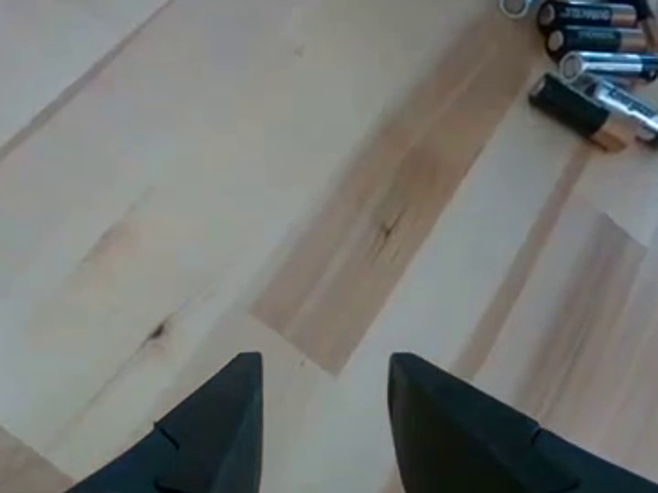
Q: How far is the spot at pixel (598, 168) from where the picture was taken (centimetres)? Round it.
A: 28 cm.
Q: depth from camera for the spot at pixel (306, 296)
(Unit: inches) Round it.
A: 8 in.
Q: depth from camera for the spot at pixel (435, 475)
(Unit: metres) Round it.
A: 0.08 m.
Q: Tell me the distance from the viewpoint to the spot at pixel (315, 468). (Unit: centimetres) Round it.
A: 19 cm.
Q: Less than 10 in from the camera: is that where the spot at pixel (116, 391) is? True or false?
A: True.
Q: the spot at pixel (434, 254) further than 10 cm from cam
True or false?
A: True.
